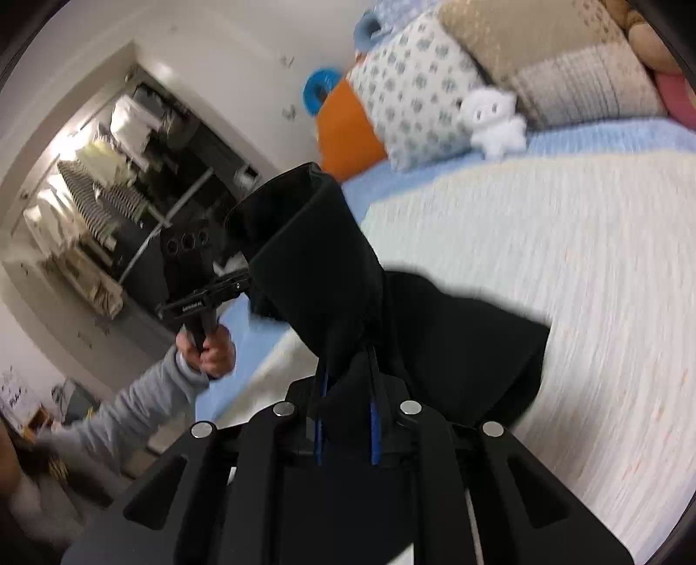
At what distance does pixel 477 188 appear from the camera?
41.1 centimetres

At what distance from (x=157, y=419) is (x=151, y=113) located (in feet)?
7.483

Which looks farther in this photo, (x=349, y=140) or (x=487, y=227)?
(x=349, y=140)

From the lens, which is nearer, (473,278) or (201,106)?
(473,278)

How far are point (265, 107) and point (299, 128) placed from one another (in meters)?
0.269

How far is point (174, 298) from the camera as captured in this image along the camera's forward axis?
9.76 inches

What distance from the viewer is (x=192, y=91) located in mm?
1057

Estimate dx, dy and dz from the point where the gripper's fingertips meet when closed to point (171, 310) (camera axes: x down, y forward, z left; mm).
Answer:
(-14, 108, 187)

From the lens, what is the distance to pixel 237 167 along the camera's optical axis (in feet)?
8.463

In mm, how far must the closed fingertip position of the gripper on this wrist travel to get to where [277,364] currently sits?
447

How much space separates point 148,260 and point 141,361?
3.483ft

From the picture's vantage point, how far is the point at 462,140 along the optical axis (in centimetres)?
52.3

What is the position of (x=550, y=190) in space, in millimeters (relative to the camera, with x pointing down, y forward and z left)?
(-140, 280, -287)

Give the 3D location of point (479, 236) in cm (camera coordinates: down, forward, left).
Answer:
(-7.5, 33.9, -18.5)

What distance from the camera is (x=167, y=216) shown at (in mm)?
2355

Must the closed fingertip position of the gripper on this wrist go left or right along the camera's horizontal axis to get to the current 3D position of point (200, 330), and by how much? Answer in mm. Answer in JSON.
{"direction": "left", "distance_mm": 178}

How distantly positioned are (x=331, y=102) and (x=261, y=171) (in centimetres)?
79.3

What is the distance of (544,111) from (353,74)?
1.904 ft

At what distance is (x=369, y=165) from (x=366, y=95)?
399 mm

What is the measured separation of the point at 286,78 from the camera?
1.277 metres

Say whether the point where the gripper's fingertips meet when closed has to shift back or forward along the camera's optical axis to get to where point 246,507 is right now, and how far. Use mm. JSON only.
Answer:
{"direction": "back", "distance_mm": 94}

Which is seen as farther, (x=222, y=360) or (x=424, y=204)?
(x=424, y=204)

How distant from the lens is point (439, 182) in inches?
20.79

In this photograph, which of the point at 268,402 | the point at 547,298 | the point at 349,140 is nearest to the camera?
the point at 547,298

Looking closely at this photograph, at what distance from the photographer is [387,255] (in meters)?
0.489

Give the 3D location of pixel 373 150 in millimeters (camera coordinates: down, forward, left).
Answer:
(-536, 931, -99)

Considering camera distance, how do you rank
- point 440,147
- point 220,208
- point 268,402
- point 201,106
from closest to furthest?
point 268,402
point 440,147
point 201,106
point 220,208
